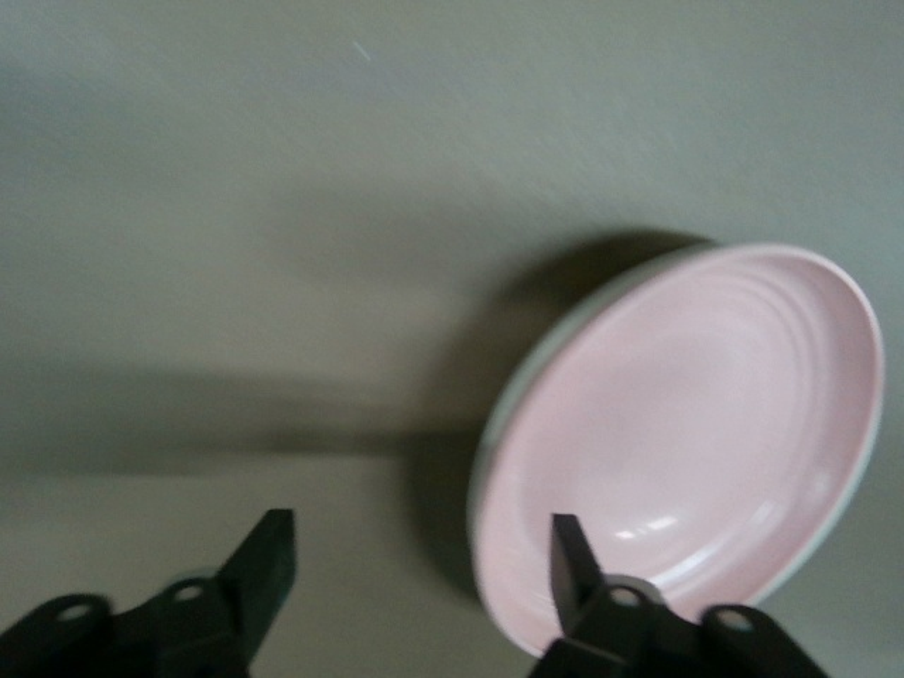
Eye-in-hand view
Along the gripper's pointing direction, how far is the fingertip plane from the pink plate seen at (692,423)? 6.7 cm.
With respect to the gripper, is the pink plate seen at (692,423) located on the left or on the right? That's right.
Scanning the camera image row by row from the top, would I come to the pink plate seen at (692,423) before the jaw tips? Yes.
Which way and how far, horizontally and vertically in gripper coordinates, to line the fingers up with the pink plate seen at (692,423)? Go 10.9 cm right and 2.4 cm up.
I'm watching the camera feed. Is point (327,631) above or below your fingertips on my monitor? In the picture, point (327,631) is below the fingertips.
